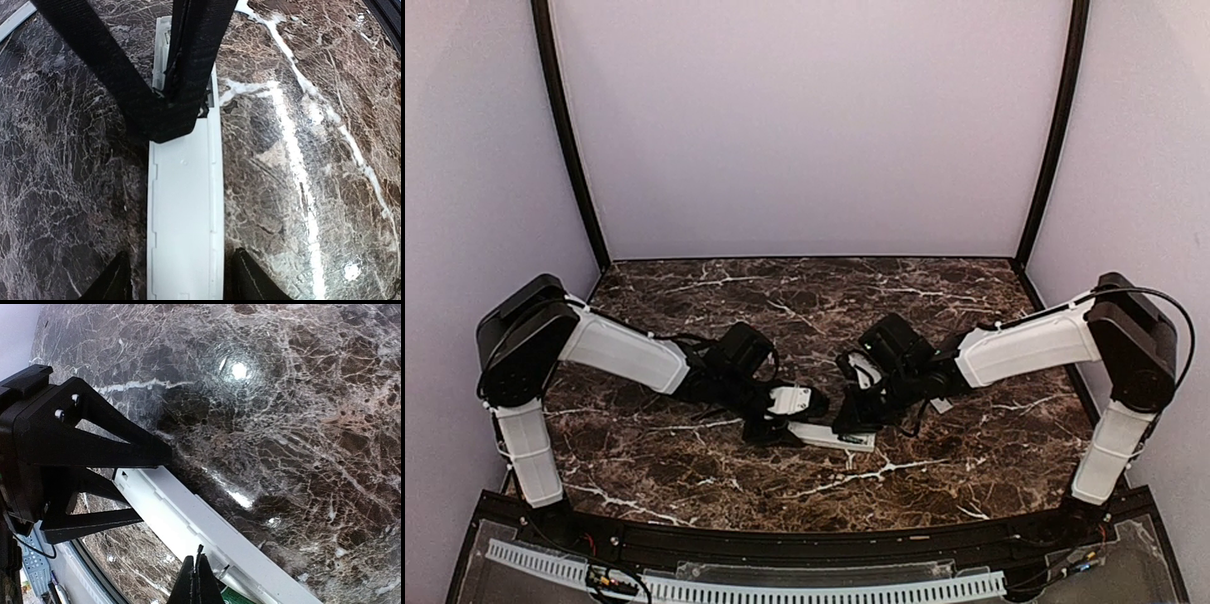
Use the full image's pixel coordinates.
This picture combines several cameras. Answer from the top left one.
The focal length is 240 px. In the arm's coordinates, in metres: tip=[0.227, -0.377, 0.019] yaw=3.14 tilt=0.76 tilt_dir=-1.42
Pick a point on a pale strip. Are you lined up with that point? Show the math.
Pale strip: at (7, 27)
Spot straight below the gripper: (182, 261)
Offset right in the image ≈ -0.172 m
Offset up in the image ≈ 0.186 m
Image right, in the arm's axes = (cos(yaw), sin(yaw)) = (cos(3.14), sin(3.14)) = (-1.000, 0.002)
Image up, in the arm's axes = (-sin(yaw), cos(yaw)) = (-0.002, -1.000)
Move = offset right × image right + offset up × image up = -0.172 × (-1.000, 0.002) + 0.186 × (-0.002, -1.000) = (0.172, -0.186) m
New position = tip + move = (0.227, -0.377) + (0.172, -0.186) = (0.399, -0.563) m
Length of the move = √(0.172² + (-0.186)²) = 0.253 m
Lined up (within 0.02 m)? 0.253 ≥ 0.02, so no
